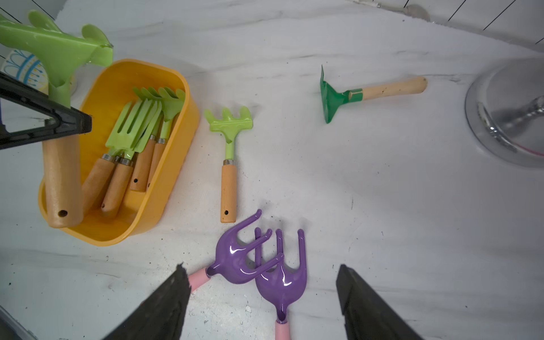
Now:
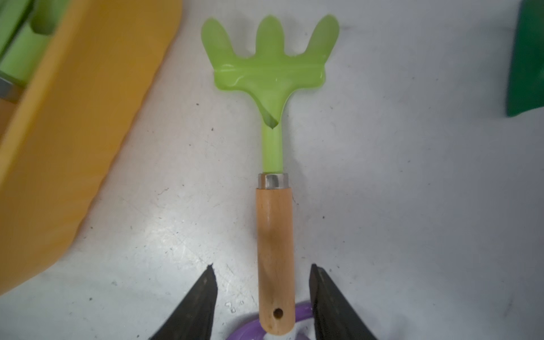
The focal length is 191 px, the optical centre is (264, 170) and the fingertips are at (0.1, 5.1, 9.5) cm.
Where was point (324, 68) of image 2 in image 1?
[253, 122]
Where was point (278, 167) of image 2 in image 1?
[230, 157]
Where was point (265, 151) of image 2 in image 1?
[226, 152]
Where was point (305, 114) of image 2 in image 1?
[245, 141]
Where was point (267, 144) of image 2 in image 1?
[227, 149]
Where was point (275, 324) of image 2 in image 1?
[225, 217]
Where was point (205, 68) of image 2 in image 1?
[206, 127]
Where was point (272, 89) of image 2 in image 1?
[229, 132]
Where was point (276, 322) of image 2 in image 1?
[225, 216]
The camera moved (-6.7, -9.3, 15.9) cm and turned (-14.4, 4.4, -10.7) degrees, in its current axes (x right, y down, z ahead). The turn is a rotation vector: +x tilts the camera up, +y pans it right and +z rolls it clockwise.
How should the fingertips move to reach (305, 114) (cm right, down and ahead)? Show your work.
In image 1: (245, 141)
Lens distortion: small
Without the rotation = (245, 141) rotated by (14.4, -4.4, 10.7) degrees = (239, 84)
Parallax in x = 239 − 305 = -66 px
Pixels from centre = 239 − 264 = -25 px
Depth = (focal length × move right − pixels from centre × move ahead) / parallax = (191 × (-6.7) − (-25) × 15.9) / (-66) = (-1279.7 − (-397.5)) / (-66) = -882.2 / (-66) = 13.4 cm
Right of the camera ≈ 2.8 cm
Down from the camera ≈ -3.6 cm
Offset = (right, down, depth) − fingertips = (2.8, -3.6, 13.4) − (0.1, 5.1, 9.5) = (2.7, -8.7, 3.9) cm
Is that point where the fingertips would close? no
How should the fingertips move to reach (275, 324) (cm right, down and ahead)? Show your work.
In image 1: (225, 217)
Lens distortion: small
Without the rotation = (225, 217) rotated by (14.4, -4.4, 10.7) degrees = (207, 159)
Parallax in y = 159 − 324 = -165 px
Pixels from centre = 159 − 170 = -11 px
Depth = (focal length × move down − pixels from centre × move ahead) / parallax = (191 × (-9.3) − (-11) × 15.9) / (-165) = (-1776.3 − (-174.9)) / (-165) = -1601.4 / (-165) = 9.7 cm
Right of the camera ≈ 0.6 cm
Down from the camera ≈ 7.3 cm
Offset = (right, down, depth) − fingertips = (0.6, 7.3, 9.7) − (0.1, 5.1, 9.5) = (0.5, 2.2, 0.2) cm
Is that point where the fingertips would close? no
